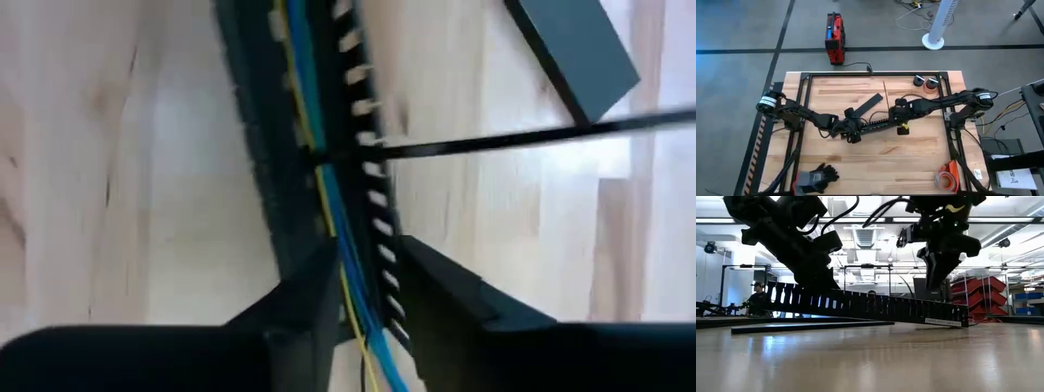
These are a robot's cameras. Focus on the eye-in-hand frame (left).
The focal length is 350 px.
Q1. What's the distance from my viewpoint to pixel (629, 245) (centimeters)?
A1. 24

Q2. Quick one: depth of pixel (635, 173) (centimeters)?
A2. 24

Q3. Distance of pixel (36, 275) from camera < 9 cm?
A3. no

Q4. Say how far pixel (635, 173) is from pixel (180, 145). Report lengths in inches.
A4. 11

